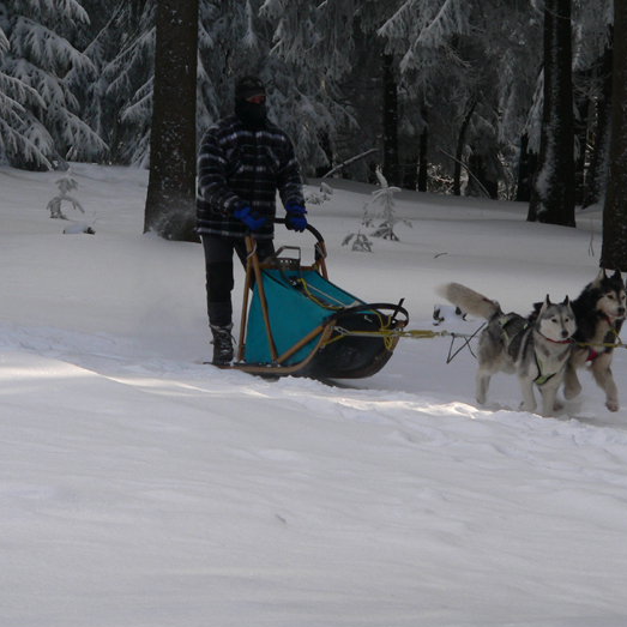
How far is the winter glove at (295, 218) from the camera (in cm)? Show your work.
Opposite edges: (295, 201), (295, 231)
Real span ≈ 18.7 cm
Apparent span = 231 − 201 = 30 px
Focal length ≈ 4680 px
Distance = focal length × real span / apparent span = 4680 × 18.7 / 30 = 2917.2 cm
